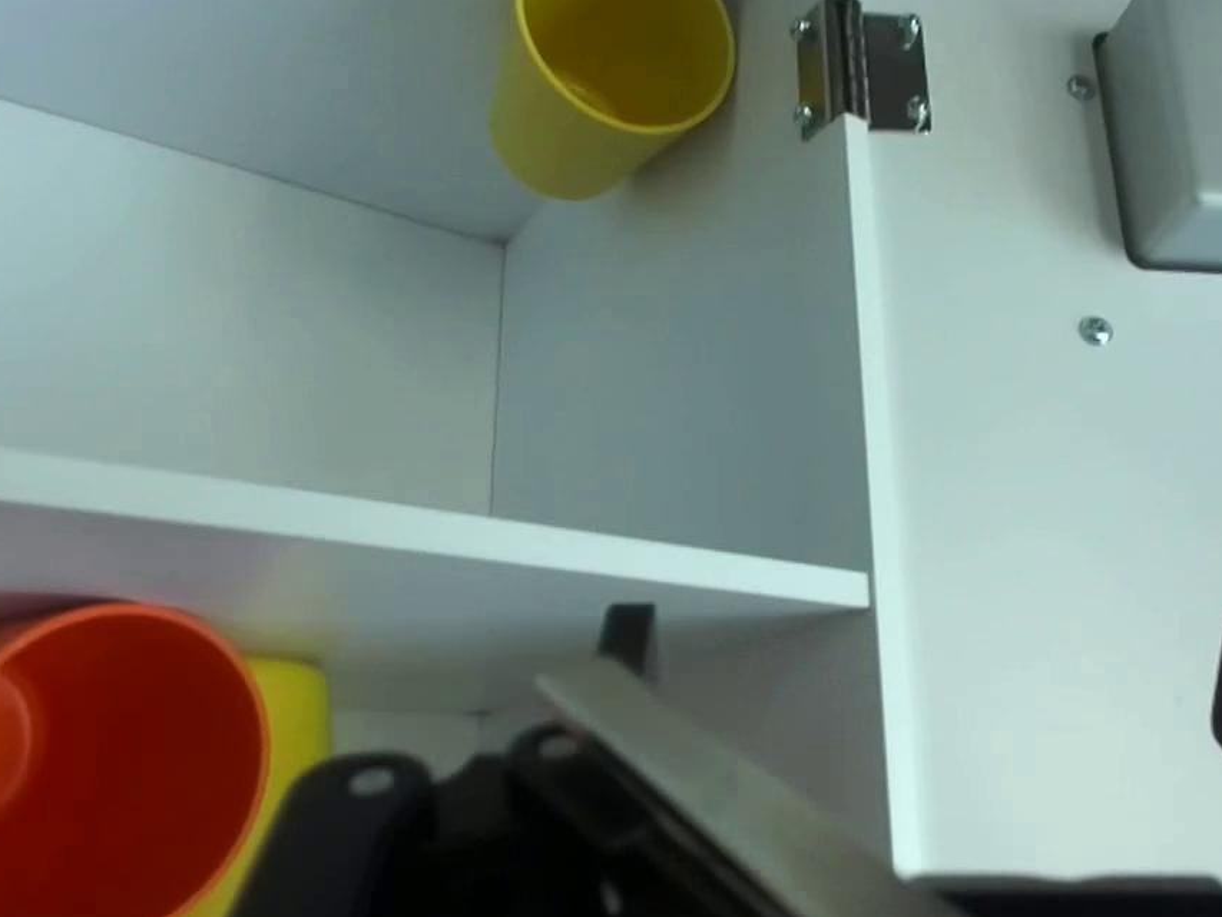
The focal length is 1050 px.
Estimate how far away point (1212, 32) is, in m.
0.31
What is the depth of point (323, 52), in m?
0.41
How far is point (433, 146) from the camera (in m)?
0.47
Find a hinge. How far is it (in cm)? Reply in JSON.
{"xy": [861, 69], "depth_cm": 32.0}
